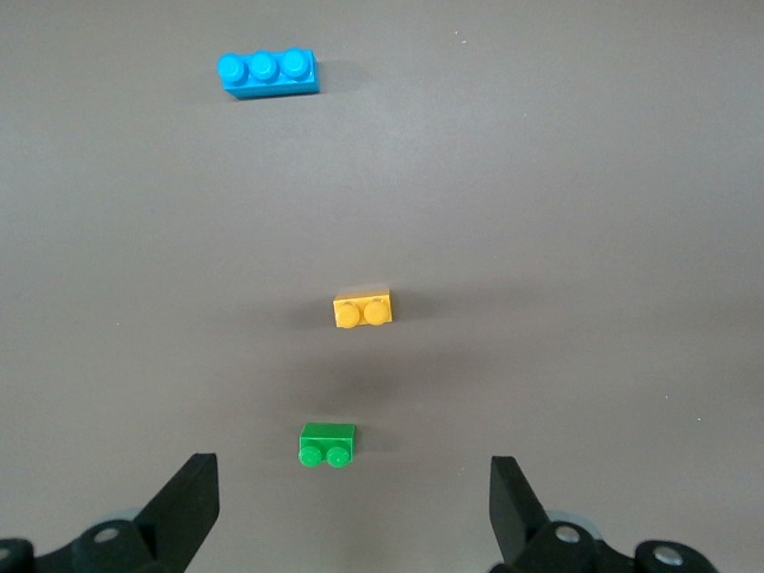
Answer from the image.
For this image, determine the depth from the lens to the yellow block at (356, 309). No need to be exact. approx. 51 centimeters
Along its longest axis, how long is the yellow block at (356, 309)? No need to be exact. approx. 6 centimeters
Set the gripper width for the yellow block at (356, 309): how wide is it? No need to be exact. approx. 4 centimeters
